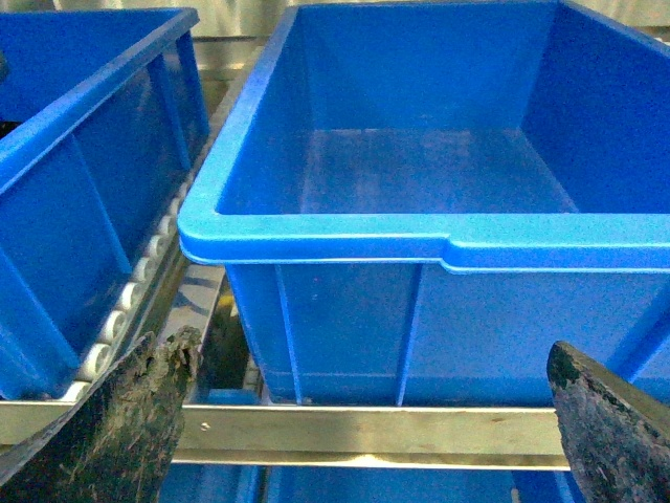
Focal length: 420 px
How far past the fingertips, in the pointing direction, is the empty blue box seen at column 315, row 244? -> 0.074 metres
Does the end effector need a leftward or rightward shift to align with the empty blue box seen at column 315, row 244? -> left
